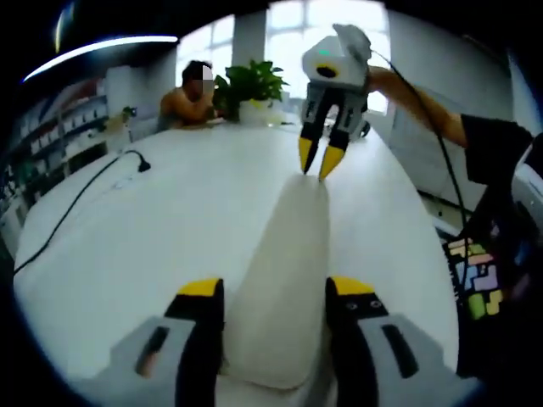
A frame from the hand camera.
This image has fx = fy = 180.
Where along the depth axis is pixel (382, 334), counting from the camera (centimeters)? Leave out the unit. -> 4.5
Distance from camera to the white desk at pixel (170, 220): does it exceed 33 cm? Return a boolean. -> False
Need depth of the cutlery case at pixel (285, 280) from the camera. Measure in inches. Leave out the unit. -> 4.8
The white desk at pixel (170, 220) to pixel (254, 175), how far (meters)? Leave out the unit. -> 0.165
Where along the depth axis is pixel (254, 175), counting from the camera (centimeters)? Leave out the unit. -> 31.1
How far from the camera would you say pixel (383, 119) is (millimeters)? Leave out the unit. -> 1653
